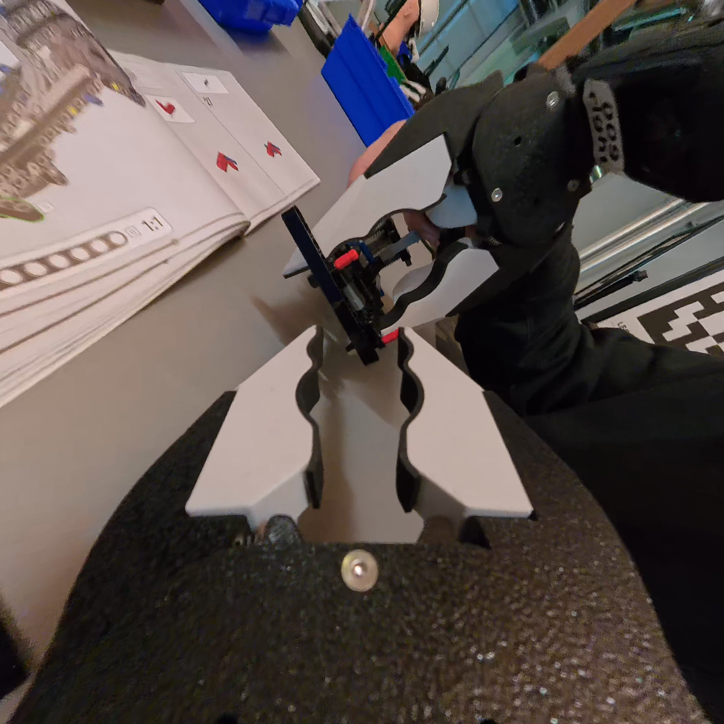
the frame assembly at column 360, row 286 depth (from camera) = 204 mm
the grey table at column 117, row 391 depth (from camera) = 120 mm
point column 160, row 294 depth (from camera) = 151 mm
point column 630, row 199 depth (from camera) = 3020 mm
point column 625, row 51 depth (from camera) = 114 mm
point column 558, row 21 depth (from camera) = 3535 mm
